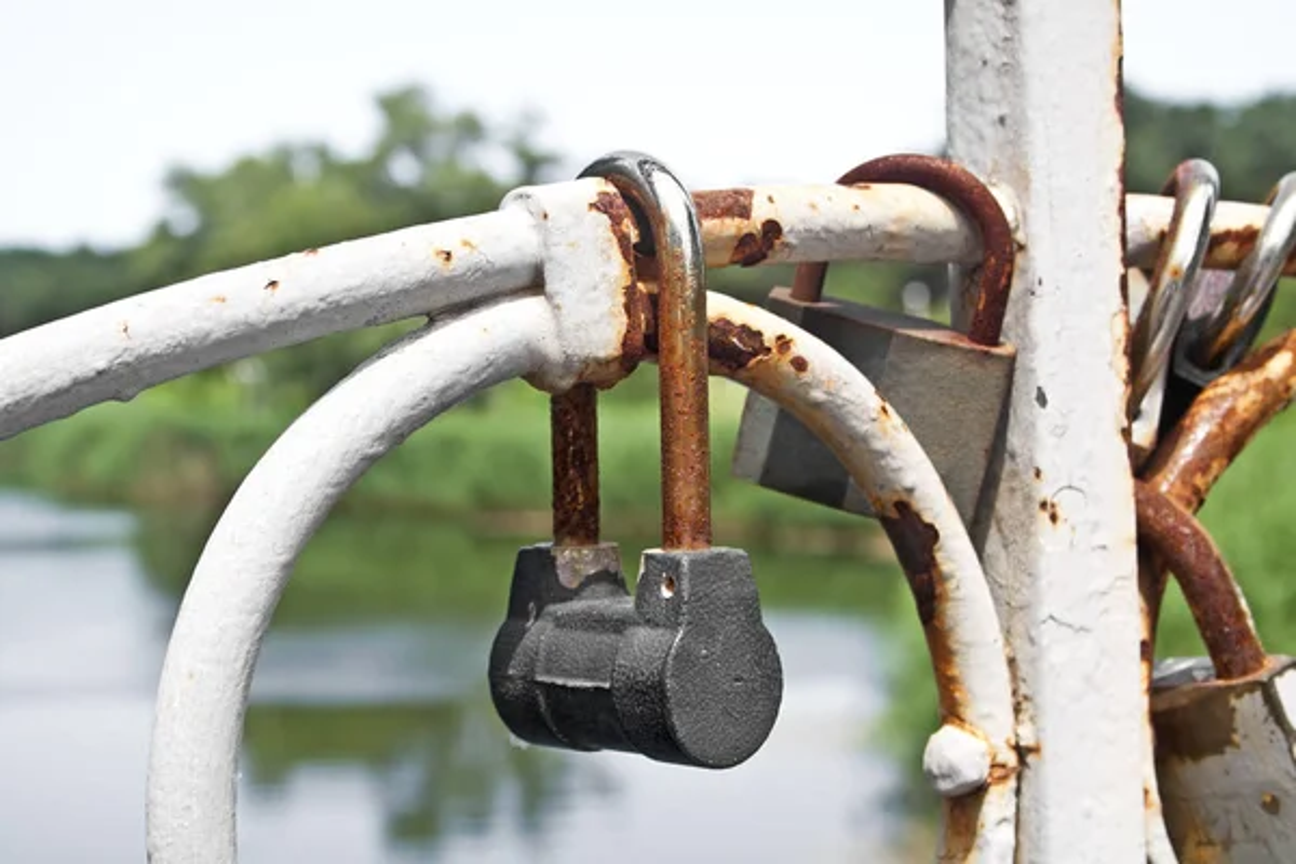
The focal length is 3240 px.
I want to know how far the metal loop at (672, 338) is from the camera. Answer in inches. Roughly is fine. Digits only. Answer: 31
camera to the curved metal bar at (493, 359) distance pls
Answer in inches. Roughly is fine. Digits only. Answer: 31
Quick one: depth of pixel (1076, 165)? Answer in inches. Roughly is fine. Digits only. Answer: 36
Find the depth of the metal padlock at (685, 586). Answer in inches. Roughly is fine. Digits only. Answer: 31
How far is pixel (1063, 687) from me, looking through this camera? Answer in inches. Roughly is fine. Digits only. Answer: 36
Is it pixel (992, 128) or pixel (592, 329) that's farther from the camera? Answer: pixel (992, 128)
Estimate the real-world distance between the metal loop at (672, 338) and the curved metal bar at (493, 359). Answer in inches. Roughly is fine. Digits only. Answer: 2
